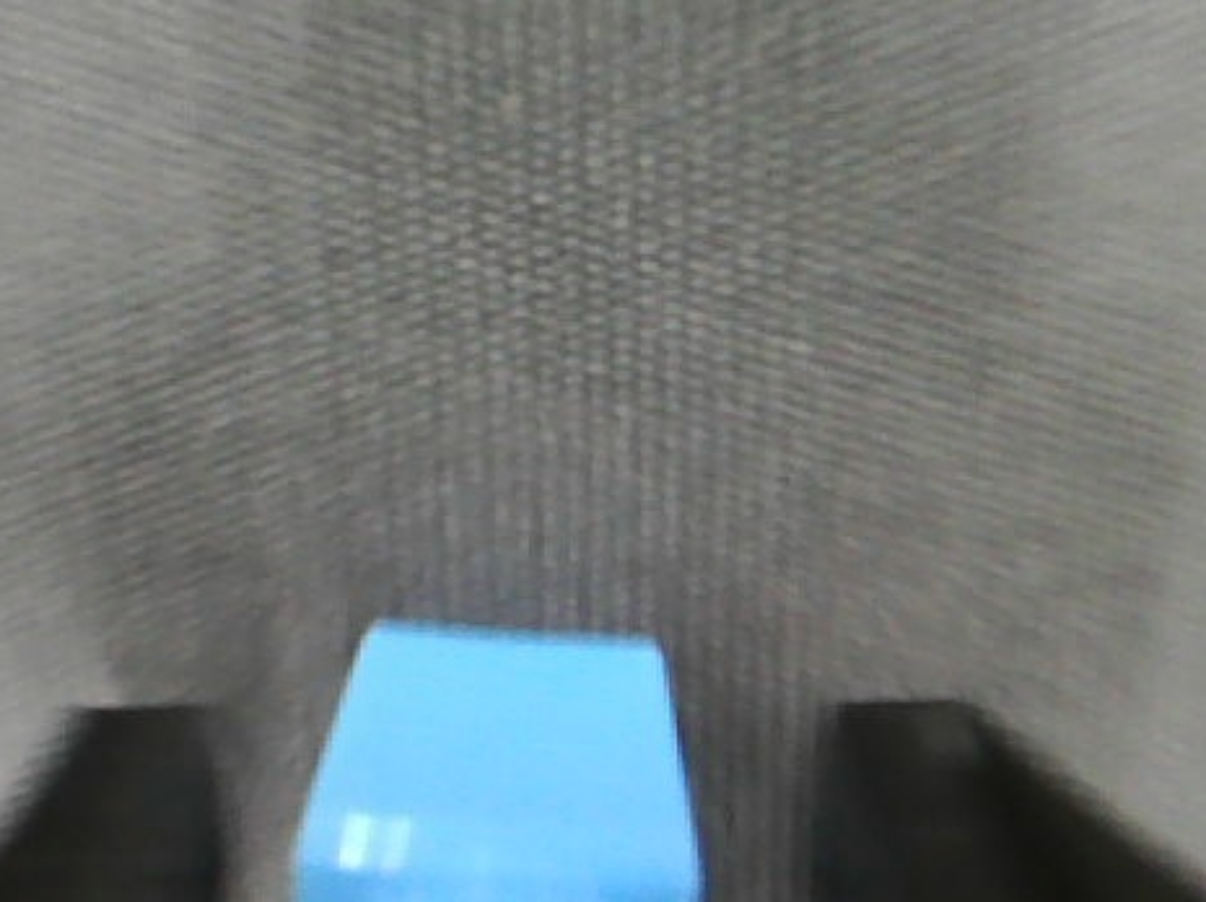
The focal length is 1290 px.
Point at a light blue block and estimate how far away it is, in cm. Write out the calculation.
Location: (501, 864)
Edge pixels: (296, 868), (698, 874)
Size in the image = sqrt((698 - 296)^2 + (874 - 868)^2) = 402 px
Physical size: about 3.0 cm
Distance = focal length * physical size / size in the image = 1290 * 3.0 / 402 = 9.6 cm
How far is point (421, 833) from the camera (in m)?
0.093
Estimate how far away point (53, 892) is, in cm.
8.5
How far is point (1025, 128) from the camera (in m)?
0.112
